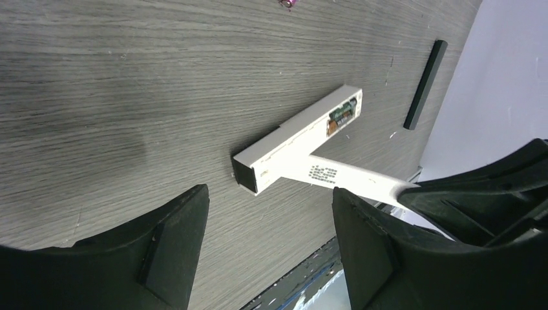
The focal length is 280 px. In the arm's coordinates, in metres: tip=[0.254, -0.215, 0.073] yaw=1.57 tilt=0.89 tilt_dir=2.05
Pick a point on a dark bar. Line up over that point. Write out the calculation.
Dark bar: at (440, 45)
Where the gripper would land: (201, 153)
Gap right in the picture ≈ 0.443 m
Gap up in the picture ≈ 0.029 m
Picture right, in the arm's axes = (cos(yaw), sin(yaw)) = (cos(1.57), sin(1.57)) = (0.001, 1.000)
Picture up, in the arm's axes = (-sin(yaw), cos(yaw)) = (-1.000, 0.001)
Move = gap right × picture right + gap up × picture up = 0.443 × (0.001, 1.000) + 0.029 × (-1.000, 0.001) = (-0.029, 0.443) m
New position = tip + move = (0.254, -0.215) + (-0.029, 0.443) = (0.225, 0.228) m
Length of the move = √((-0.029)² + 0.443²) = 0.444 m
Lined up already (within 0.02 m)? 0.444 ≥ 0.02, so no
